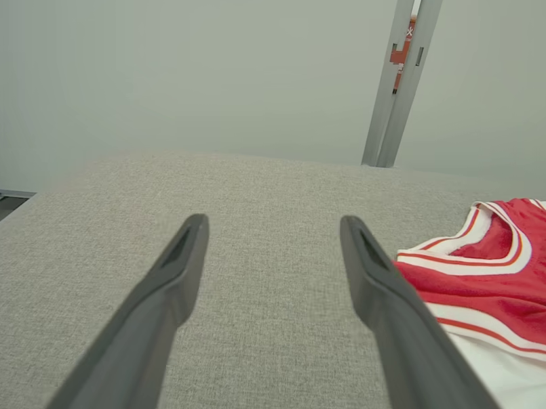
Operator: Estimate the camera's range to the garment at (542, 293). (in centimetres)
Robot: I'd say 23.6 cm.
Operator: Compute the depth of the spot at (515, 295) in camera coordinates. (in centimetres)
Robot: The camera is 23.2 cm from the spot at (515, 295).
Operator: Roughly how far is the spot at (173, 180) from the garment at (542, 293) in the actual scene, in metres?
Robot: Just about 0.364 m.
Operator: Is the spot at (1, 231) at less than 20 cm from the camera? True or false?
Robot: False.
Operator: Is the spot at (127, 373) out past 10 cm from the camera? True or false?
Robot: False.
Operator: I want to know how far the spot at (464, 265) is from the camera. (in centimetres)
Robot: Around 26.4 cm.
